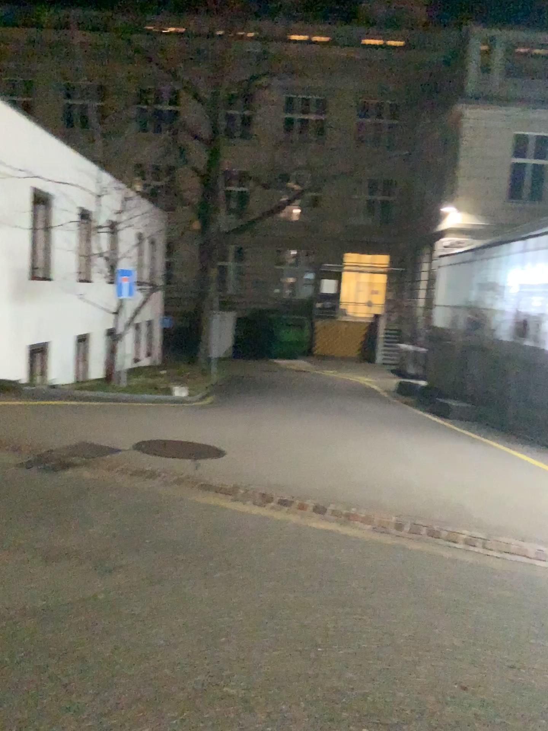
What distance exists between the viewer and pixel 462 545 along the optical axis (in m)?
4.47

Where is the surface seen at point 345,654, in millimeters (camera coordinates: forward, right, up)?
(2922, 349, -1426)

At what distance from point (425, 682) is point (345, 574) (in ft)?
3.53

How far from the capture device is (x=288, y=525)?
456 centimetres

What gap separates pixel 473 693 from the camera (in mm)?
2725

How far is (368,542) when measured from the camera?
4371 mm

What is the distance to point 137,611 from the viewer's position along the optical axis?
3105 millimetres

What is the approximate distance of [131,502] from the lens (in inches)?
183

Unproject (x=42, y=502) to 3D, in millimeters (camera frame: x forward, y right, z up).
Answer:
(4418, -1675, -1055)

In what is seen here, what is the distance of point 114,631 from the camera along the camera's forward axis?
114 inches

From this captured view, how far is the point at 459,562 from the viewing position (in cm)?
416

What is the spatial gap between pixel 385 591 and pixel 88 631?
5.65 ft

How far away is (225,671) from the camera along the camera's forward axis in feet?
8.85

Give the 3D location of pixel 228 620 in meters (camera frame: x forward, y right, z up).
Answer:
(3.12, -0.23, -1.34)
